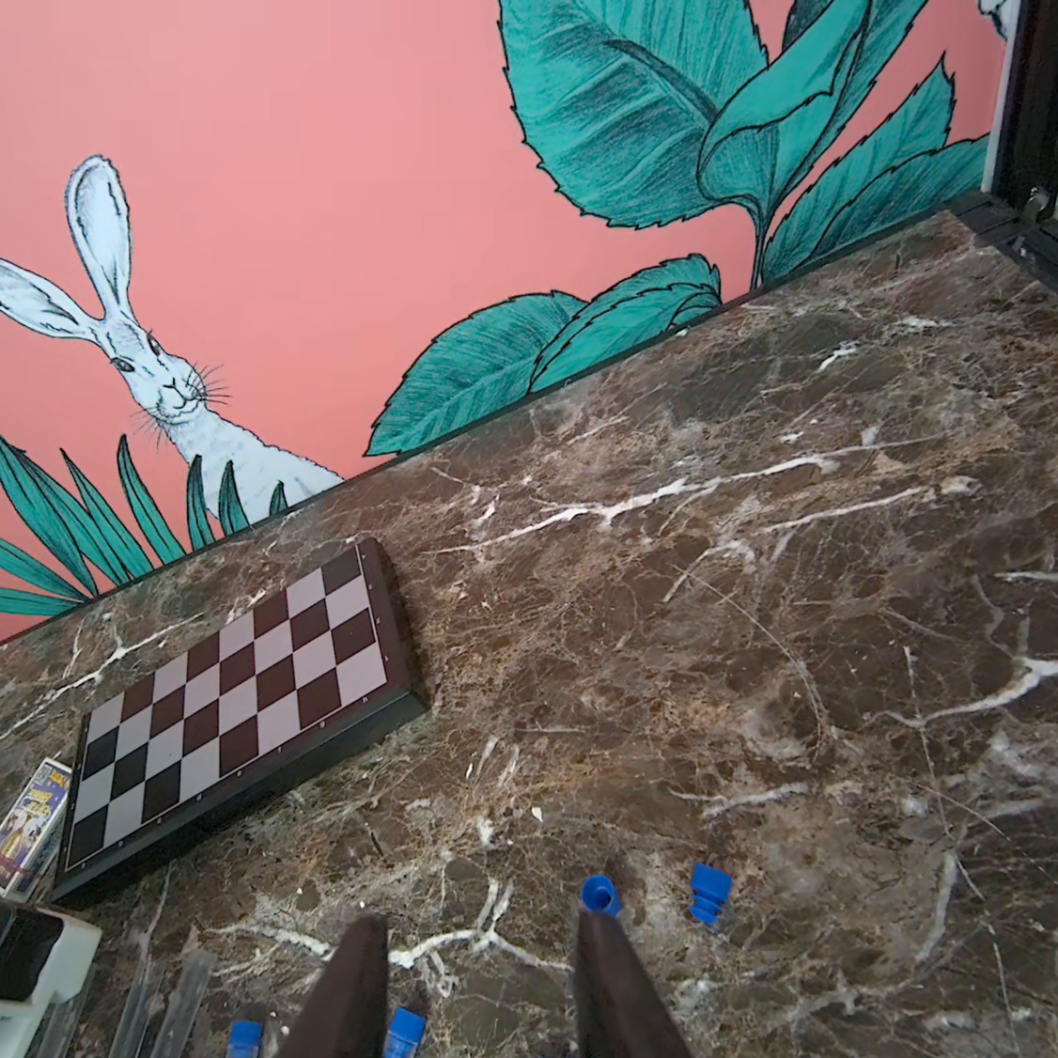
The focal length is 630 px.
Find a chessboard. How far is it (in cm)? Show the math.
Pixel: (296, 687)
Edge pixels: (66, 822), (402, 619)
Span in pixels = √((402 - 66)² + (822 - 619)²) = 393 px
Actual span ≈ 28.0 cm
Distance = focal length × actual span / span in pixels = 630 × 28.0 / 393 = 44.9 cm
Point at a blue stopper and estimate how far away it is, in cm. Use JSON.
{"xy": [597, 890], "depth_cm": 29.2}
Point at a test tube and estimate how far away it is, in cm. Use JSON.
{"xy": [409, 1027], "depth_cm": 29.6}
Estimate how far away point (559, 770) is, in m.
0.34
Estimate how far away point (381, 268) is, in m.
0.49
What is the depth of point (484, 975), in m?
0.30
